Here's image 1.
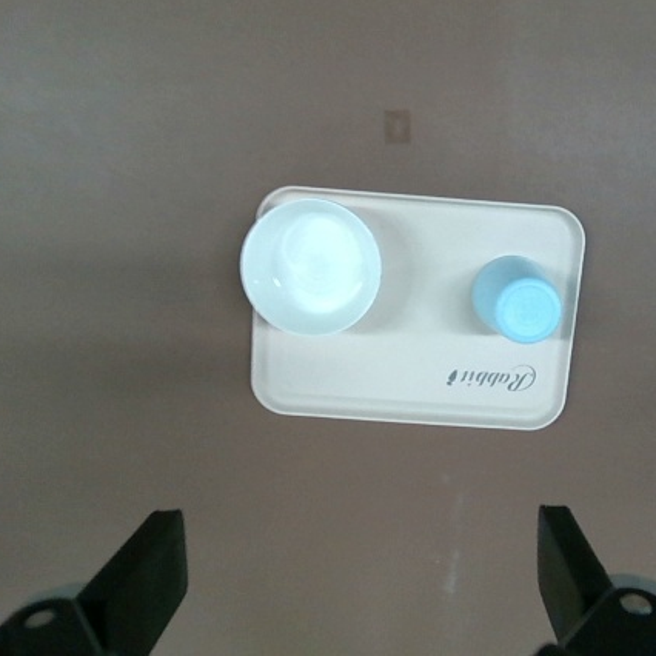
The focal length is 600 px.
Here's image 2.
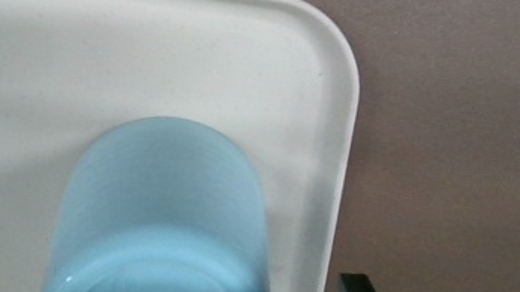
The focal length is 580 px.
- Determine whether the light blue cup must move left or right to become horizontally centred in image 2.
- Right
